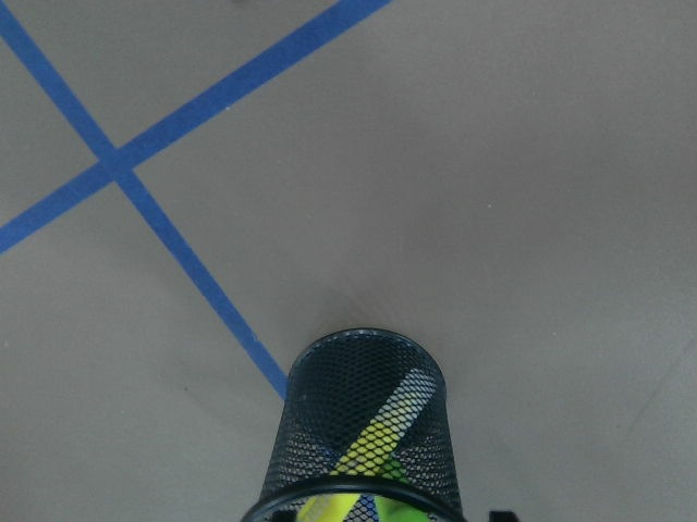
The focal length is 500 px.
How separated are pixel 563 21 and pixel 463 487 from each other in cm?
24.1

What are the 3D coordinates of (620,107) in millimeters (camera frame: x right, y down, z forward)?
(106, -60, 196)

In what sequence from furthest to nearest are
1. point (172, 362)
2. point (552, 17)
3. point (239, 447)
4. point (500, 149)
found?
point (239, 447)
point (172, 362)
point (500, 149)
point (552, 17)

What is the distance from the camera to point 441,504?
0.548ft

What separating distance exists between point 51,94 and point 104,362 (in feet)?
0.446

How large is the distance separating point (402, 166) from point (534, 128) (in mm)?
54

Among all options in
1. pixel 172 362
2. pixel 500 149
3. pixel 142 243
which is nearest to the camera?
pixel 500 149

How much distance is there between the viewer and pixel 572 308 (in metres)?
0.234

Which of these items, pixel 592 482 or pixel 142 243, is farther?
pixel 592 482

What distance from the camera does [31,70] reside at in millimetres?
204

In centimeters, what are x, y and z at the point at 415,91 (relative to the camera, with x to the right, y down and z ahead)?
(2.6, -6.6, 19.8)

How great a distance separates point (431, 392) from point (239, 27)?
0.568 ft

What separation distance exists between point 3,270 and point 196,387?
0.110 m

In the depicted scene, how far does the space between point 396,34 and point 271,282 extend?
0.121m

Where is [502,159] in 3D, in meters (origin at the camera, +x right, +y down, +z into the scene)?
(0.063, -0.041, 0.207)

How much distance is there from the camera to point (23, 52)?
20.1cm

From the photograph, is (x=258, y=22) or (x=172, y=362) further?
(x=172, y=362)

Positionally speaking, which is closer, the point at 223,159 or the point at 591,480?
the point at 223,159

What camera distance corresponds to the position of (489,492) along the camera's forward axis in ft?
0.940

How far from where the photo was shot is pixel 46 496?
31.1 centimetres

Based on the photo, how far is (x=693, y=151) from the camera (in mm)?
201

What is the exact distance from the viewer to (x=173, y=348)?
0.846 ft

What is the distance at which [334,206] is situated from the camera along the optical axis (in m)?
0.221
